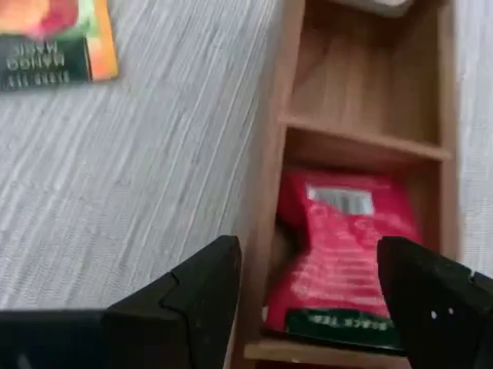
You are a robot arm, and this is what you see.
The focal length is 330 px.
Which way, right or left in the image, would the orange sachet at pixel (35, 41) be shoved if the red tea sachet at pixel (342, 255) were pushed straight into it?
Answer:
left
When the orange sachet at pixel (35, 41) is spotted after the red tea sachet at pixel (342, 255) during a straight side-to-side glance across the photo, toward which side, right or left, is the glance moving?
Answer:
left
